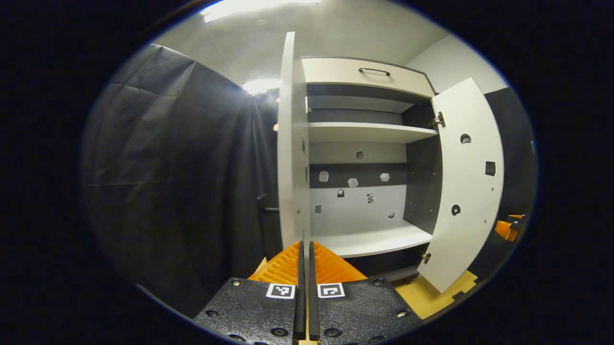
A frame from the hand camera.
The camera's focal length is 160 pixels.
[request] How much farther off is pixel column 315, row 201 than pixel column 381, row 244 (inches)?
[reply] 8.7 inches
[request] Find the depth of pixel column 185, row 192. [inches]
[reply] 19.0 inches
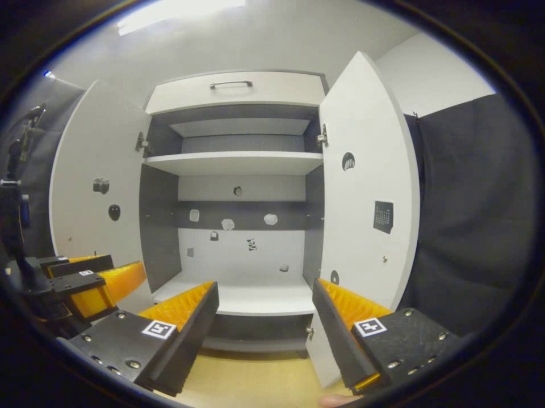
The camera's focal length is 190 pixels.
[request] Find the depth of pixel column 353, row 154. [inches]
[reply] 10.4 inches
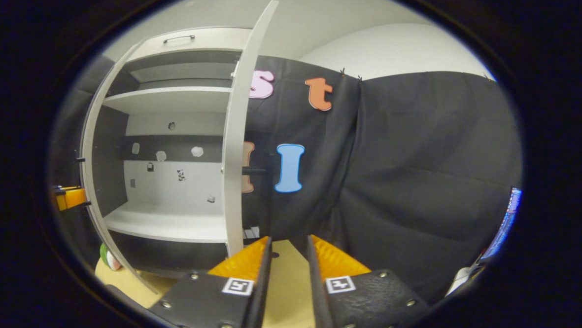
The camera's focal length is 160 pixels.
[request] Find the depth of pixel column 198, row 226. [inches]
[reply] 18.2 inches
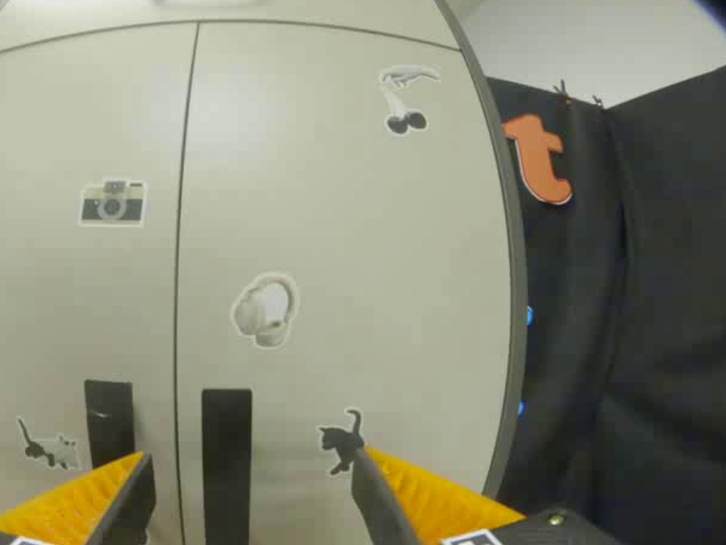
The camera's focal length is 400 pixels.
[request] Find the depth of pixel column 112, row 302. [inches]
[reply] 8.4 inches
